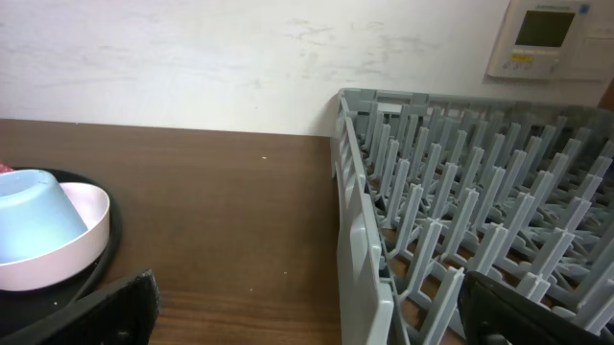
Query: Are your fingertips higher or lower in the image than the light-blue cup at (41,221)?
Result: The fingertips are lower in the image.
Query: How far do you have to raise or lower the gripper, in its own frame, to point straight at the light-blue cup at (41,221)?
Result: It's 8 centimeters down in the gripper's frame.
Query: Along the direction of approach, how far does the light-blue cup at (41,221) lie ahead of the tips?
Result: About 15 centimeters, forward only.
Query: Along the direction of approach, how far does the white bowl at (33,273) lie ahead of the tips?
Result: About 13 centimeters, forward only.
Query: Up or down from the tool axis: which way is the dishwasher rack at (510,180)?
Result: You'd move down.
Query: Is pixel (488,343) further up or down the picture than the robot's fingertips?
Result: Pixel (488,343) is further down in the picture.
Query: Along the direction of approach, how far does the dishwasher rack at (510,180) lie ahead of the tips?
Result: About 29 centimeters, forward only.
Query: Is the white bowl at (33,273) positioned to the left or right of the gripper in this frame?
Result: Confirmed: left.
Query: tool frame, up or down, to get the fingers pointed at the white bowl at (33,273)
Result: It's down.
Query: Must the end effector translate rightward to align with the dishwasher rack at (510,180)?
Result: Yes
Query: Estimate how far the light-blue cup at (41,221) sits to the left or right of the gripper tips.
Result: Approximately 23 centimeters left.
